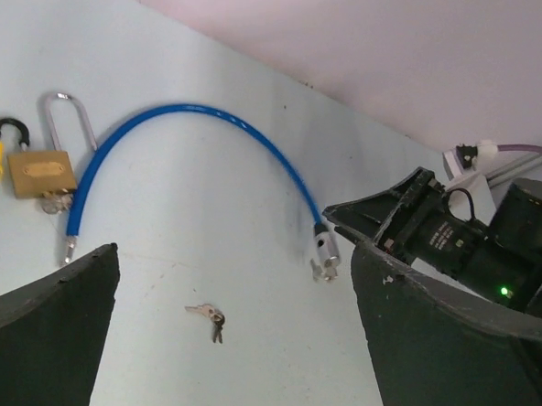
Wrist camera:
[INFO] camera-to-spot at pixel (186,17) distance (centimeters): 60.4
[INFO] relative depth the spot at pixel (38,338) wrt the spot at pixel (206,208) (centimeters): -39.7
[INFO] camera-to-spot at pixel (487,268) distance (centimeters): 38.2
